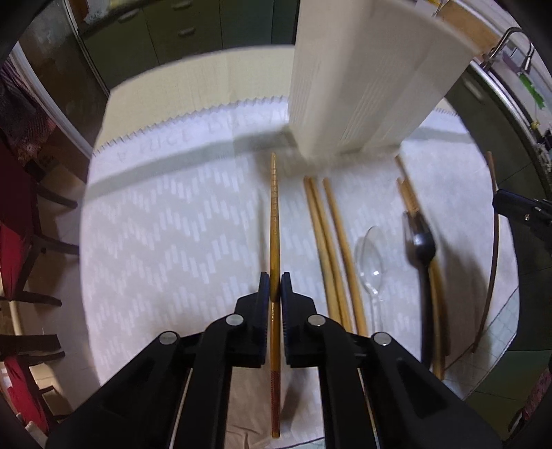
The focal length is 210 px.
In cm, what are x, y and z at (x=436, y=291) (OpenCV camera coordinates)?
(16.0, 6.3, 15.6)

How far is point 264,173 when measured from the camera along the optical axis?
17.9 cm

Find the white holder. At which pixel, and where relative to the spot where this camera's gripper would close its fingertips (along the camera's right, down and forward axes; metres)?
[359,86], offset (0.054, -0.124, -0.026)

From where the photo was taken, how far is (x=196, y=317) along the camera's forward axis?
143mm

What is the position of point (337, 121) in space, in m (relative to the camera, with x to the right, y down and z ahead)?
(0.047, -0.079, 0.138)

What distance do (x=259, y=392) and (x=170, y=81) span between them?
36.9 centimetres

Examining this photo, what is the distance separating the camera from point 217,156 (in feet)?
0.599

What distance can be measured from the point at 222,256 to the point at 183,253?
0.106 ft

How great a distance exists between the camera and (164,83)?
21.9cm

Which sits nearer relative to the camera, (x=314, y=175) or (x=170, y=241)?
(x=170, y=241)

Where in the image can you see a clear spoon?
[371, 262]

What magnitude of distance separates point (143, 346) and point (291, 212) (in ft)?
0.558

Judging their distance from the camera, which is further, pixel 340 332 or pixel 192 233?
pixel 192 233

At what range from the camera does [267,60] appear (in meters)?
0.239

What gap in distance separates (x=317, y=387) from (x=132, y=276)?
0.177 meters

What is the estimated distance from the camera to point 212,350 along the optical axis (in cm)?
6.1

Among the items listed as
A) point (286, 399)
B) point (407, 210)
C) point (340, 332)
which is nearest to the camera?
point (340, 332)

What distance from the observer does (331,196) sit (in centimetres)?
17.5

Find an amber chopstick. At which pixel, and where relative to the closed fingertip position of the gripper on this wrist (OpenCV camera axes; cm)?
[274,221], offset (0.1, -3.9, 0.9)

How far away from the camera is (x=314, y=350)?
6.6 cm
